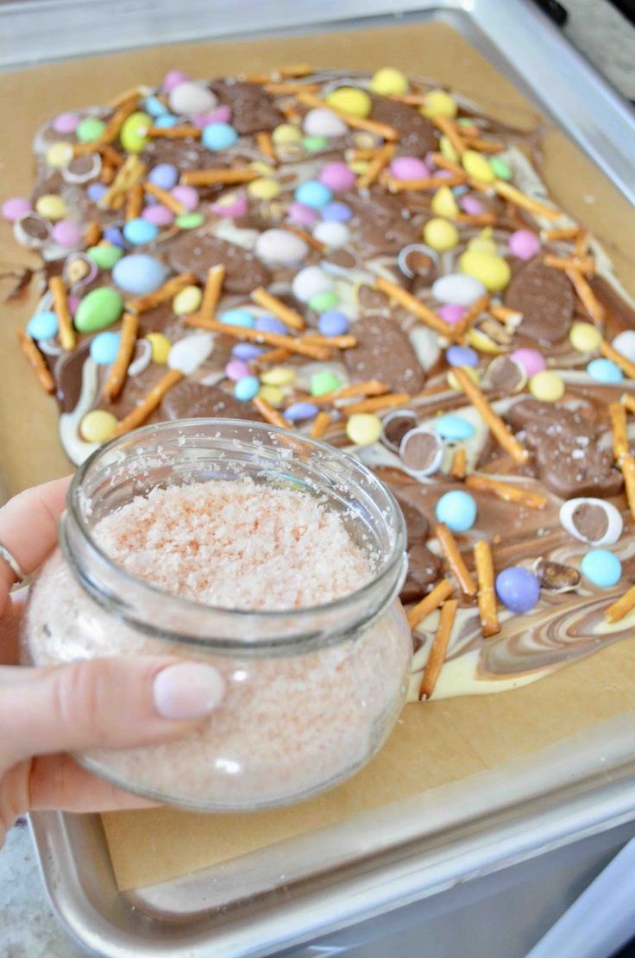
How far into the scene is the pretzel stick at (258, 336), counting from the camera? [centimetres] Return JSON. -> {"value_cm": 51.7}
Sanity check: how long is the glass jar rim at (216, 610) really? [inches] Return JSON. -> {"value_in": 2.7}
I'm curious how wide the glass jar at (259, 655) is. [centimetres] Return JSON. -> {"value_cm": 8.3}
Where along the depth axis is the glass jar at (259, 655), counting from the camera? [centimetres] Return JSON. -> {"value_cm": 28.7}
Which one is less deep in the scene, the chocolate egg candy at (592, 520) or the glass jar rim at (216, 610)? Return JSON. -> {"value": "glass jar rim"}
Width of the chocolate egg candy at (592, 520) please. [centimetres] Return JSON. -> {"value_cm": 1.4}
